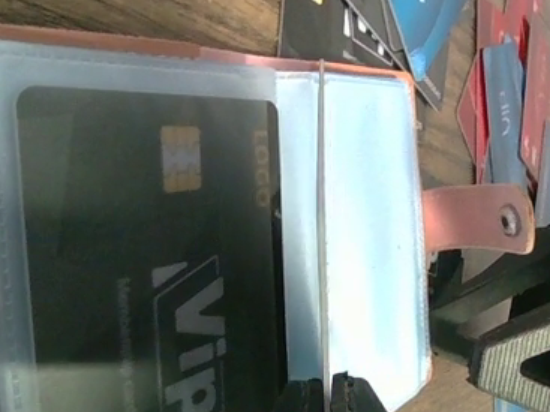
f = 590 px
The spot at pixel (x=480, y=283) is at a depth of 20.7 centimeters.
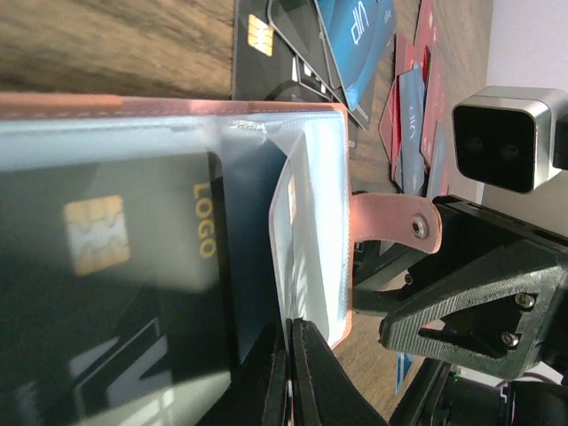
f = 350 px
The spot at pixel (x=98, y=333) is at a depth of 6.6 centimeters.
